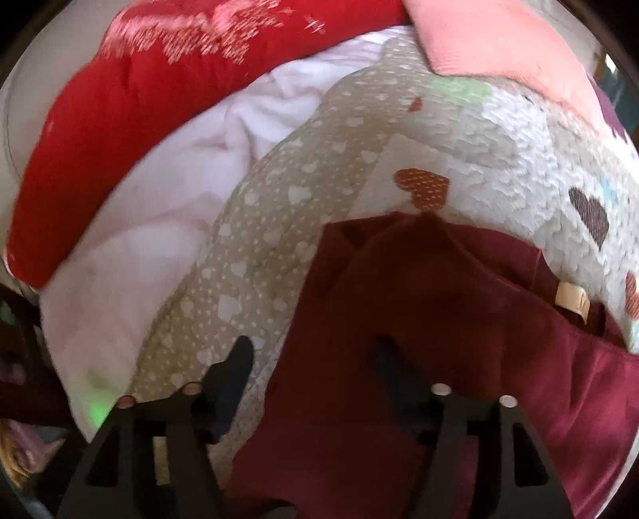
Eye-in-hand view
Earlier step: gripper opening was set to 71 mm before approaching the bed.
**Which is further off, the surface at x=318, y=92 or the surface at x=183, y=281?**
surface at x=318, y=92

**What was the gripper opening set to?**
The gripper opening was set to 71 mm.

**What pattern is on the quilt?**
The quilt has a pattern of hearts and small dots.

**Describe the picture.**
Two black grippers are positioned over a bed with a dark red garment, a heart-patterned quilt, white bedding, and red and pink pillows.

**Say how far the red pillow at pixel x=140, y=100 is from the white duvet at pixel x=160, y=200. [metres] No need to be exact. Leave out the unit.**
0.13

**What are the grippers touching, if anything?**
Possibly the dark red garment

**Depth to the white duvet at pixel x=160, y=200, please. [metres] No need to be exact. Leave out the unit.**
0.20

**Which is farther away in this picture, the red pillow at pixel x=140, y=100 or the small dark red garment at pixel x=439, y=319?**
red pillow

